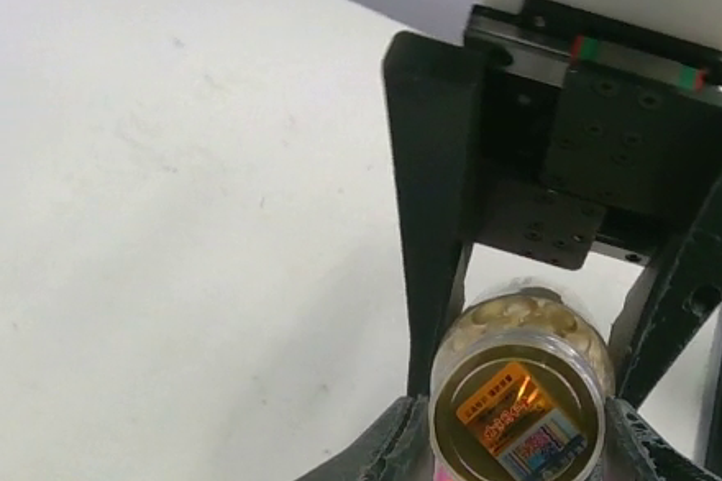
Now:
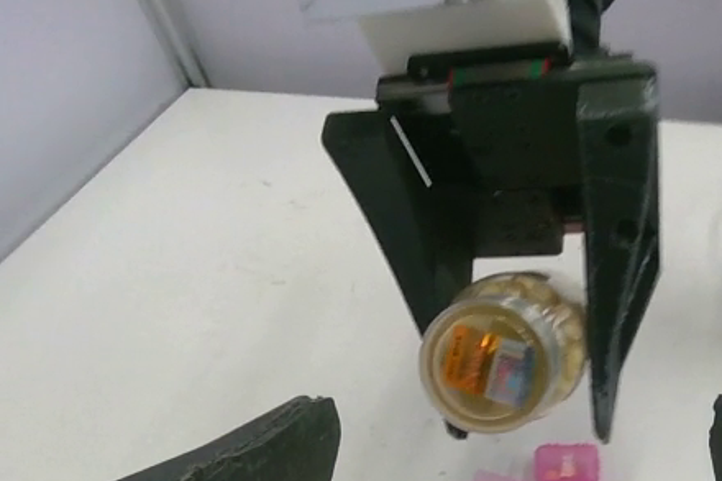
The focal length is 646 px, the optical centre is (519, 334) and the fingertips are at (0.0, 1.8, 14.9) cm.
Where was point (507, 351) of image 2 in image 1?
[553, 426]
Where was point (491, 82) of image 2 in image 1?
[628, 74]
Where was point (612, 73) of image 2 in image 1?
out of view
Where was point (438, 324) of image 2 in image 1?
[478, 348]
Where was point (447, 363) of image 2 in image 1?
[473, 398]
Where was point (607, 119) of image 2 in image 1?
out of view
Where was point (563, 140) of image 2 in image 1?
[665, 167]
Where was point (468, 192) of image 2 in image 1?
[514, 178]
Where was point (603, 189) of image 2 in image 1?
[705, 247]
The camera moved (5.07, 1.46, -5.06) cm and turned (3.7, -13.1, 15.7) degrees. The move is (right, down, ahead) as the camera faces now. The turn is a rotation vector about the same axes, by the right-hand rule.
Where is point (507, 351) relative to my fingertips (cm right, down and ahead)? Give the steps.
In image 1: (553, 426)
Lens distortion: small
Without the rotation = (553, 426) rotated by (-3.7, 13.1, -15.7) degrees = (736, 439)
Disparity in x = 736 - 507 = 229 px
Pixels from centre = 736 - 519 = 217 px
Depth = (focal length · move right - pixels from centre · move ahead) / disparity = (646 · 5.07 - 217 · (-5.06)) / 229 = (3275.22 - (-1098.02)) / 229 = 4373.24 / 229 = 19.1 cm
Right of the camera = (x - centre x) · depth / focal length = (507 - 519) · 19.1 / 646 = -0.4 cm
Down from the camera = (y - centre y) · depth / focal length = (351 - 334) · 19.1 / 646 = 0.5 cm
From the fingertips = (right, down, depth) - fingertips = (-0.4, 0.5, 19.1) - (0.0, 1.8, 14.9) = (-0.4, -1.3, 4.2) cm
Would closing now pinch that exact spot? no
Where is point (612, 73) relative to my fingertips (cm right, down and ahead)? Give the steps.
In image 1: out of view, so can't triangulate
Depth ≈ 17.7 cm
Right of the camera = (x - centre x) · depth / focal length = (612 - 519) · 17.7 / 646 = 2.5 cm
Down from the camera = (y - centre y) · depth / focal length = (73 - 334) · 17.7 / 646 = -7.2 cm
From the fingertips = (right, down, depth) - fingertips = (2.5, -7.2, 17.7) - (0.0, 1.8, 14.9) = (2.5, -9.0, 2.8) cm
Would closing now pinch that exact spot? no
